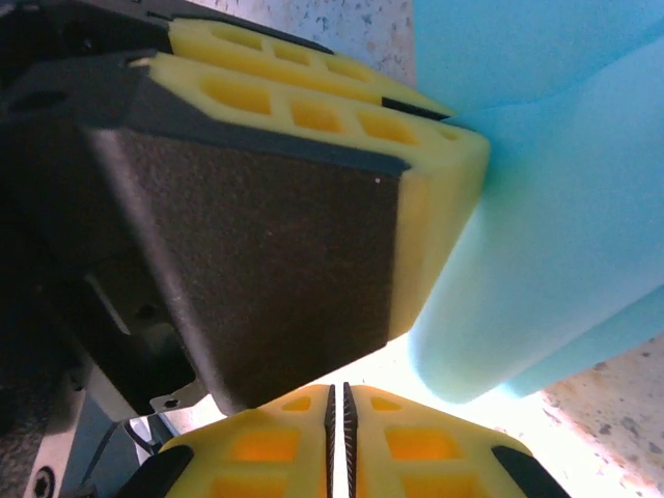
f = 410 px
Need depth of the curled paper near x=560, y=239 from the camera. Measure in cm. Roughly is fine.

8 cm

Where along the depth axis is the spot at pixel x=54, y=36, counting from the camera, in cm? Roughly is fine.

6 cm

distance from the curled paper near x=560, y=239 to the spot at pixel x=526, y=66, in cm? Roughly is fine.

3 cm

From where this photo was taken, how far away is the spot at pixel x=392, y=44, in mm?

99 mm

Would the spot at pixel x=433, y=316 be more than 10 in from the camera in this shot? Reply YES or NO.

NO

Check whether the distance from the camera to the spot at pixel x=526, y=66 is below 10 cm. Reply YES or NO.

YES

